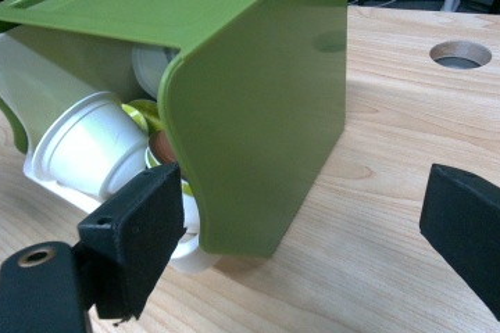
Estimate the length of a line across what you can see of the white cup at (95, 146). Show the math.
Physical span ≈ 4.5 cm
Endpoints: (55, 179), (130, 119)
Span in pixels = sqrt((130 - 55)^2 + (179 - 119)^2) = 96 px
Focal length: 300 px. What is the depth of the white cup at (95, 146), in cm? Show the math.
Distance from the camera = focal length * physical span / span in pixels = 300 * 4.5 / 96 = 14.1 cm
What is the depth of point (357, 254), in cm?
16.7
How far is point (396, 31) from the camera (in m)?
0.314
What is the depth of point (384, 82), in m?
0.262
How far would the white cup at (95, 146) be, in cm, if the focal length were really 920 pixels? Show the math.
Distance from the camera = focal length * physical span / span in pixels = 920 * 4.5 / 96 = 43.1 cm
